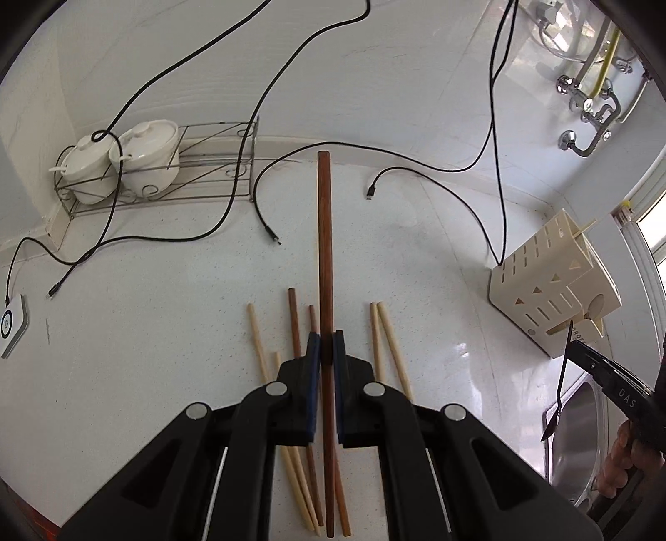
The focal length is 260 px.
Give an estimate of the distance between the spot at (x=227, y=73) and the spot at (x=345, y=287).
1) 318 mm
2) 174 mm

1

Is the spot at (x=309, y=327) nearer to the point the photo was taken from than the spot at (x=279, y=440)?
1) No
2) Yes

1

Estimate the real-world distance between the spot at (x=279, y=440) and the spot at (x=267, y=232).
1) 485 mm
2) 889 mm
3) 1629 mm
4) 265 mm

4

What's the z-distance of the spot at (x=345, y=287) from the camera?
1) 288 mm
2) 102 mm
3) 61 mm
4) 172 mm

1

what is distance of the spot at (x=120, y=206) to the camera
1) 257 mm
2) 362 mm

1

